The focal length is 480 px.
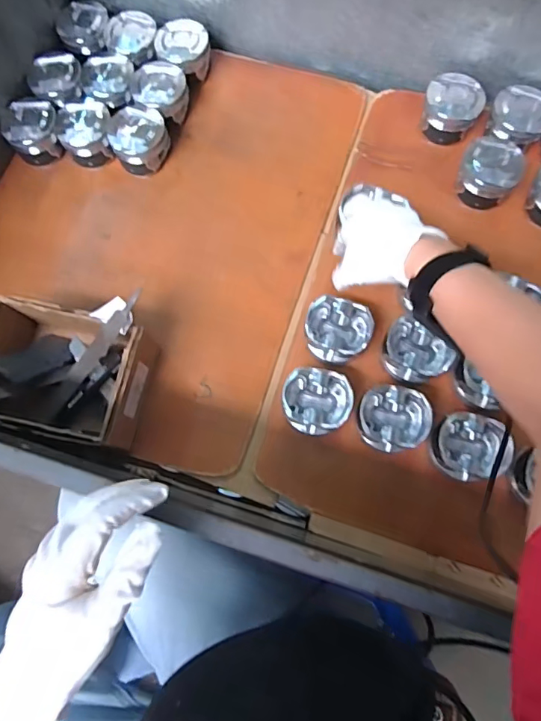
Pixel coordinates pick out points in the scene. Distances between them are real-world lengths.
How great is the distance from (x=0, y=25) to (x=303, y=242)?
1.736 feet

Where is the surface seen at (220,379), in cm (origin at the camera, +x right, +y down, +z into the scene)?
(-6.8, 2.6, 64.9)

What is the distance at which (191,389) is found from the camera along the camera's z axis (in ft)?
2.110

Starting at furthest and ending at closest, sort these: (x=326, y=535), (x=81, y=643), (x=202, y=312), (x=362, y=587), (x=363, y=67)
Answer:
1. (x=363, y=67)
2. (x=202, y=312)
3. (x=326, y=535)
4. (x=362, y=587)
5. (x=81, y=643)

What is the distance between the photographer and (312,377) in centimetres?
59.4

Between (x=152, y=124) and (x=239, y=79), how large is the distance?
184 mm

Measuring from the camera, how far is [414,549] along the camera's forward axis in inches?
23.85

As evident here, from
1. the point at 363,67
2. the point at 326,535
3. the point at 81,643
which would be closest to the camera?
the point at 81,643

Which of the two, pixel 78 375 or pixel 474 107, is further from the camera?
pixel 474 107

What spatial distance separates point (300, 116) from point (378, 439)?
1.684ft

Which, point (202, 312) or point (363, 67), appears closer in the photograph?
point (202, 312)

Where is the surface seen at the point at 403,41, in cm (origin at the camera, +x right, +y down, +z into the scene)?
(19.5, -47.0, 70.0)

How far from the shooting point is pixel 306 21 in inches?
28.08

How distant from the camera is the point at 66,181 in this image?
744 millimetres

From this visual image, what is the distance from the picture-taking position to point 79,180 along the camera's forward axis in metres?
0.742

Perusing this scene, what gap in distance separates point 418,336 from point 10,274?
602 millimetres

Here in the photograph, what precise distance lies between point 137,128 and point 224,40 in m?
0.241

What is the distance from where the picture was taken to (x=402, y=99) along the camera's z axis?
735 millimetres

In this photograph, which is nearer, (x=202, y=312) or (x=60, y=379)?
(x=60, y=379)

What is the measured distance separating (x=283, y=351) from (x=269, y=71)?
483 millimetres

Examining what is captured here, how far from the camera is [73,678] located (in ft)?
0.938

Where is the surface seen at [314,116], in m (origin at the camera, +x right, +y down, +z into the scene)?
(0.068, -0.381, 0.741)

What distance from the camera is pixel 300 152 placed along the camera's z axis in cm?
72.0
